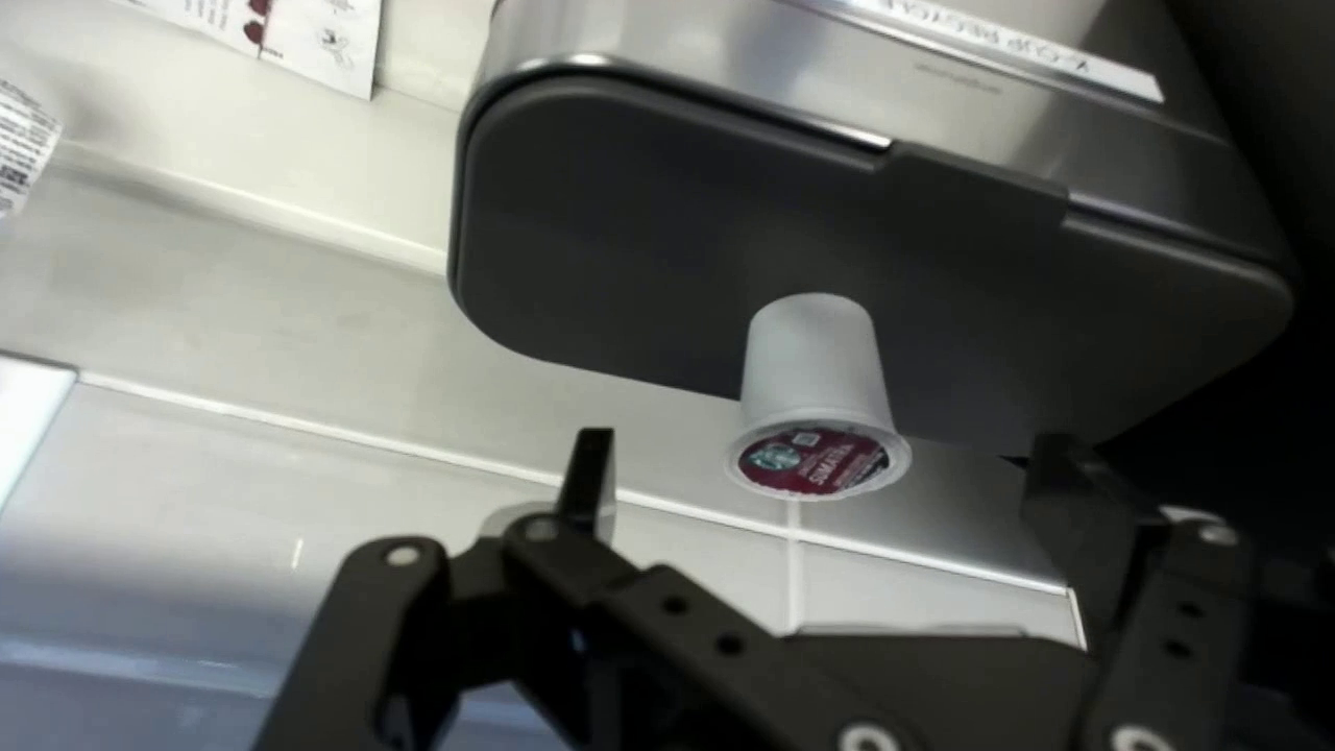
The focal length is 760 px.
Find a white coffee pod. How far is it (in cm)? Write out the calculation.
Location: (818, 450)
Endpoints: (815, 500), (835, 295)
Apparent size = sqrt((835 - 815)^2 + (500 - 295)^2) = 206 px
Actual size ≈ 6.1 cm
Depth = focal length * actual size / apparent size = 760 * 6.1 / 206 = 22.5 cm
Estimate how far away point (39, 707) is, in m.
0.260
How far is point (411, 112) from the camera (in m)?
0.433
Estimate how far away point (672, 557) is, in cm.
37.8
